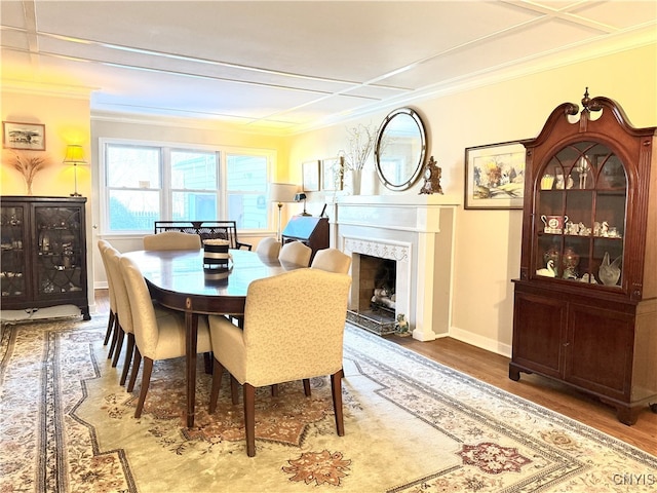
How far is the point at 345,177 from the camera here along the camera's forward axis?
607cm

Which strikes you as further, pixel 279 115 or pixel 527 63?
pixel 279 115

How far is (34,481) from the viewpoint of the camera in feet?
6.86

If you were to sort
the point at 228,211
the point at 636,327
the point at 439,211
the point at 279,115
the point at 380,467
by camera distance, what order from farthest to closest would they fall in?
the point at 228,211
the point at 279,115
the point at 439,211
the point at 636,327
the point at 380,467

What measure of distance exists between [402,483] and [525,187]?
2.22 m

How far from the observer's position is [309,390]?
121 inches

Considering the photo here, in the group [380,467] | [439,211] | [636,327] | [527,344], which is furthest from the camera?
[439,211]

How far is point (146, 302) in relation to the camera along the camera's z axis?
266 cm

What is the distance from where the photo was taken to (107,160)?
652 cm

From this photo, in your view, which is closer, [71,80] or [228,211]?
[71,80]

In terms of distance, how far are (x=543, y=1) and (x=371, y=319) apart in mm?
3181

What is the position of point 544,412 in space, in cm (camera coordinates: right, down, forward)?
(132, 101, 290)

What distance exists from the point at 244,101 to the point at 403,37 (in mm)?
2631

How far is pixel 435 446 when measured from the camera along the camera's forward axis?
2.46 meters

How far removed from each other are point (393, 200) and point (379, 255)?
62 centimetres

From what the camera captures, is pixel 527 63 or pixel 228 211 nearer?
pixel 527 63

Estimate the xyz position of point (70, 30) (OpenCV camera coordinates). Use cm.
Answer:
(-174, -146, 321)

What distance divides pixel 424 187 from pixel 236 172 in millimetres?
3831

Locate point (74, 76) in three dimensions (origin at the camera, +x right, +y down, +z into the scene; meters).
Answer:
(-2.36, -1.58, 4.41)

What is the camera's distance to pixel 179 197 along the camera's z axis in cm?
706

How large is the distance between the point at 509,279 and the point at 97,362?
3349mm

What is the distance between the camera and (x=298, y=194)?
6969 millimetres

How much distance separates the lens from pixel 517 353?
3.45 metres
